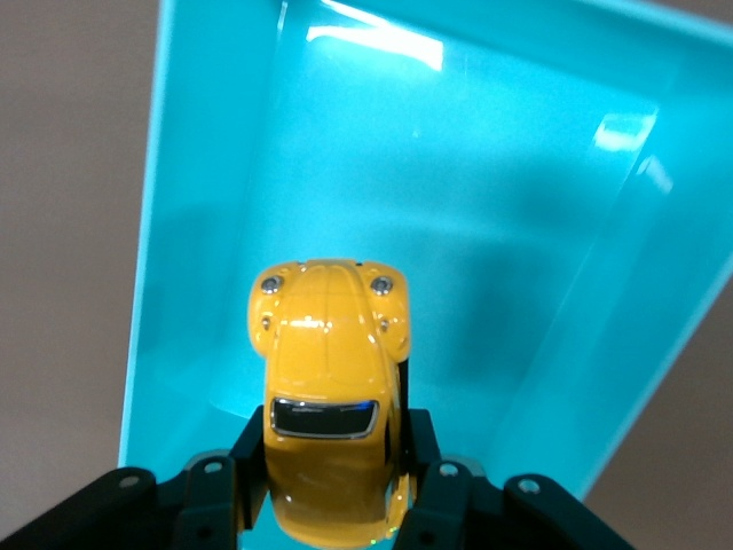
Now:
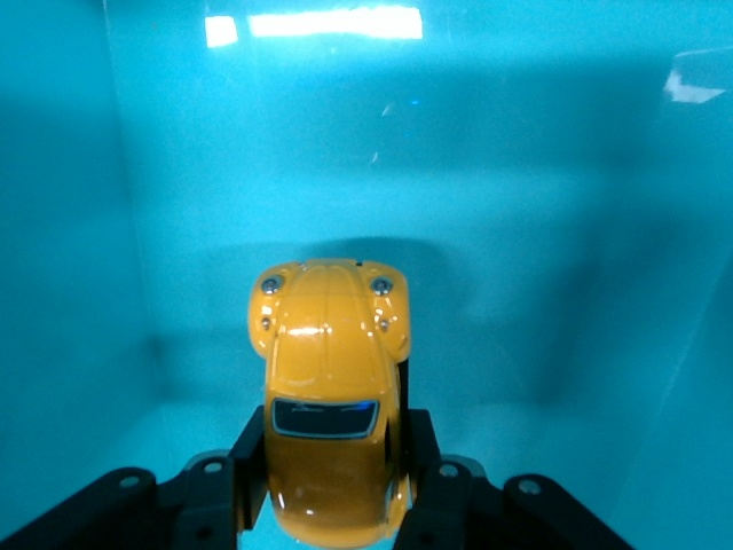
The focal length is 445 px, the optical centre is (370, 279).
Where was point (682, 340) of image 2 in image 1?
[569, 282]
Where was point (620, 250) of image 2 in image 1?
[541, 217]
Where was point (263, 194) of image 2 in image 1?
[342, 140]
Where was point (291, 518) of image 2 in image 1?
moved
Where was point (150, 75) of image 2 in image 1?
[295, 55]
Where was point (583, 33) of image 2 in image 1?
[539, 89]
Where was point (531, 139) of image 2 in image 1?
[503, 140]
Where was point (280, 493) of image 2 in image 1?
moved
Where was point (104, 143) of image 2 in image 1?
[260, 88]
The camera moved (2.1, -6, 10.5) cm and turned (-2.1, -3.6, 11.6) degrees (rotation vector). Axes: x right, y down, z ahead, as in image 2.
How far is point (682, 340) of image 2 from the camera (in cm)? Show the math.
In image 1: (569, 282)
Lens distortion: small
Without the rotation = (569, 282) rotated by (2.1, 3.6, -11.6) degrees = (599, 221)
Disparity in y = 221 - 340 = -119 px
Pixels from centre = 221 - 279 = -58 px
Depth = (focal length * move down - pixels from centre * move ahead) / disparity = (445 * (-6) - (-58) * 10.5) / (-119) = (-2670 - (-609)) / (-119) = -2061 / (-119) = 17.3 cm
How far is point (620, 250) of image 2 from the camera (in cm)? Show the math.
In image 1: (541, 217)
Lens distortion: small
Without the rotation = (541, 217) rotated by (2.1, 3.6, -11.6) degrees = (557, 161)
Disparity in y = 161 - 250 = -89 px
Pixels from centre = 161 - 279 = -118 px
Depth = (focal length * move down - pixels from centre * move ahead) / disparity = (445 * (-6) - (-118) * 10.5) / (-89) = (-2670 - (-1239)) / (-89) = -1431 / (-89) = 16.1 cm
